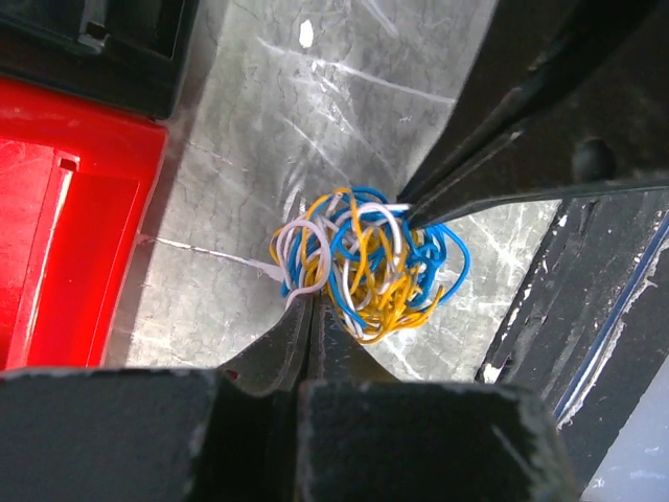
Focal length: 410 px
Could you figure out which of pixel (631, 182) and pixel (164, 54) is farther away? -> Pixel (164, 54)
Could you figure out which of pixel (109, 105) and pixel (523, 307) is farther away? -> Pixel (523, 307)
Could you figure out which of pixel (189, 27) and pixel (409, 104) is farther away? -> Pixel (409, 104)
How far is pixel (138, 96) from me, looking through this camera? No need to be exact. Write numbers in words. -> Ten centimetres
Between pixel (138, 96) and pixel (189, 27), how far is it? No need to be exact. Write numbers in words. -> Two centimetres
